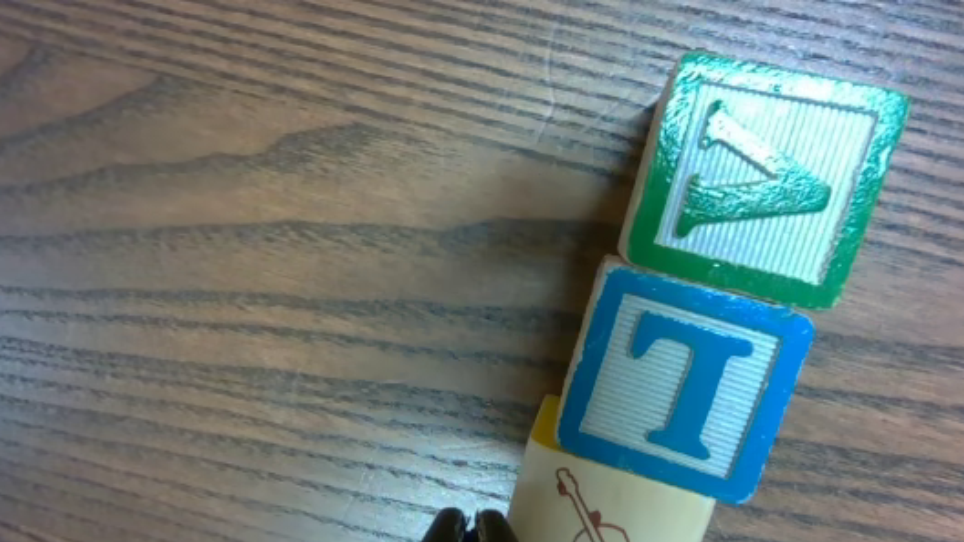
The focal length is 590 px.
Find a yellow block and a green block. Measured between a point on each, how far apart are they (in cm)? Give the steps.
Yellow block: at (608, 528), depth ≈ 9.2 cm
Green block: at (767, 157), depth ≈ 7.8 cm
Offset in the image plane ≈ 5.7 cm
Depth offset = 9.2 − 7.8 = 1.4 cm
Straight-line distance = √(offset in the image plane² + depth offset²) = √(5.7² + 1.4²) = 5.9 cm
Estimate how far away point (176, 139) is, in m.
0.130
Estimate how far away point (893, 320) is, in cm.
10.6
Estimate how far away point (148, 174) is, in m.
0.132
